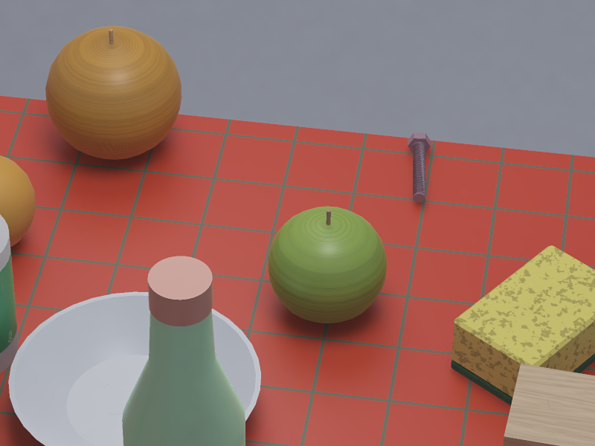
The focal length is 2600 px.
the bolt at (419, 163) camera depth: 1.6 meters
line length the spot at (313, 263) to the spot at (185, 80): 1.7 meters
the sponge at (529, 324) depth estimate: 1.5 meters
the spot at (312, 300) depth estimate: 1.5 meters
